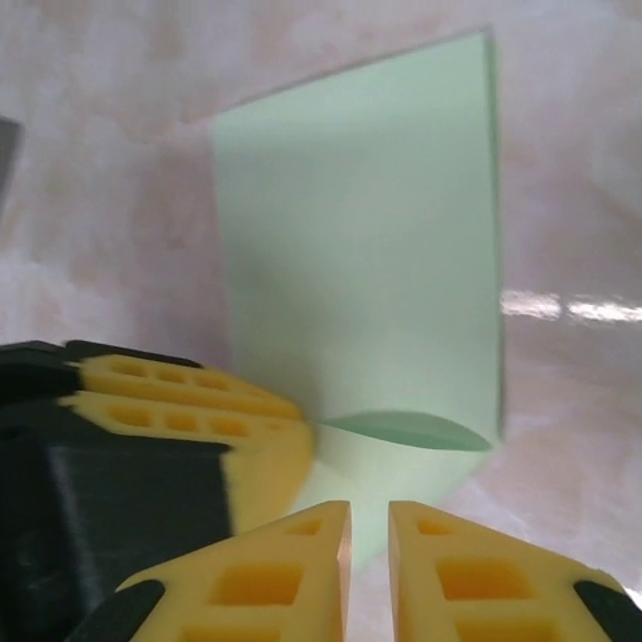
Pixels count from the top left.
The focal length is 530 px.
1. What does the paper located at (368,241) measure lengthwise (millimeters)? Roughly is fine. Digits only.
139
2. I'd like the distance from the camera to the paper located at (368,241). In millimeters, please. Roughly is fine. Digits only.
146
